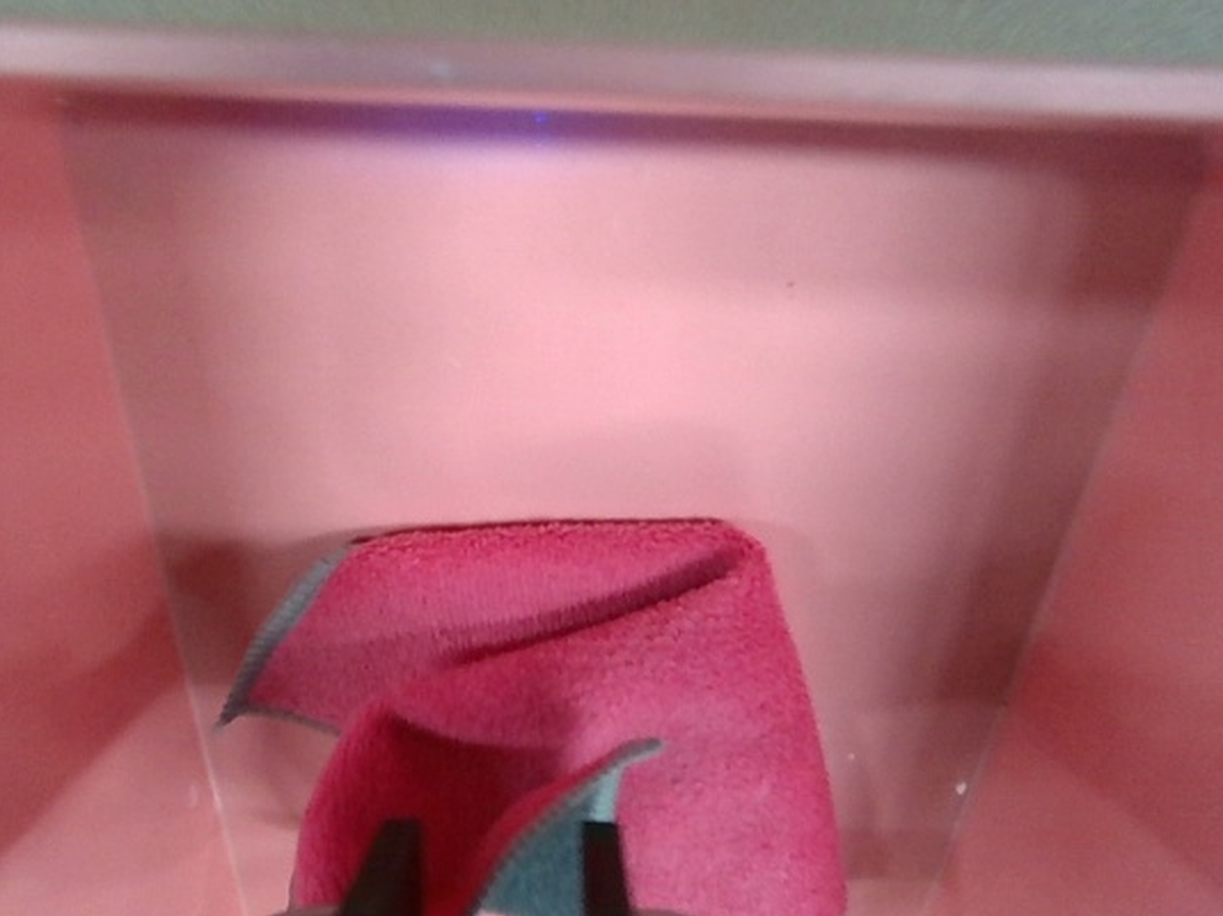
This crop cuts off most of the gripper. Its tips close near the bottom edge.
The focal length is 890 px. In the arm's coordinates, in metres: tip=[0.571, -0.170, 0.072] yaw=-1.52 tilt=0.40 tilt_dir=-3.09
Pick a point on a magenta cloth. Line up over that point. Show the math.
Magenta cloth: at (491, 665)
Going straight down, the gripper lands at: (508, 834)
Gap right in the image ≈ -0.004 m
Gap up in the image ≈ 0.013 m
Image right, in the arm's axes = (cos(yaw), sin(yaw)) = (cos(-1.52), sin(-1.52)) = (0.051, -0.999)
Image up, in the arm's axes = (-sin(yaw), cos(yaw)) = (0.999, 0.051)
Move = gap right × image right + gap up × image up = -0.004 × (0.051, -0.999) + 0.013 × (0.999, 0.051) = (0.013, 0.005) m
Goal = tip + move = (0.571, -0.170) + (0.013, 0.005) = (0.584, -0.165) m
Distance to move = √(0.013² + 0.005²) = 0.014 m
Lined up before the move (within 0.02 m)? 0.014 < 0.02, so yes
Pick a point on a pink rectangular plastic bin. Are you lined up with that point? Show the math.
Pink rectangular plastic bin: at (175, 333)
Going straight down, the gripper lands at: (508, 834)
Gap right in the image ≈ -0.068 m
Gap up in the image ≈ 0.083 m
Image right, in the arm's axes = (cos(yaw), sin(yaw)) = (cos(-1.52), sin(-1.52)) = (0.051, -0.999)
Image up, in the arm's axes = (-sin(yaw), cos(yaw)) = (0.999, 0.051)
Move = gap right × image right + gap up × image up = -0.068 × (0.051, -0.999) + 0.083 × (0.999, 0.051) = (0.079, 0.072) m
Goal = tip + move = (0.571, -0.170) + (0.079, 0.072) = (0.650, -0.098) m
Distance to move = √(0.079² + 0.072²) = 0.107 m
Lined up (within 0.02 m)? 0.107 ≥ 0.02, so no
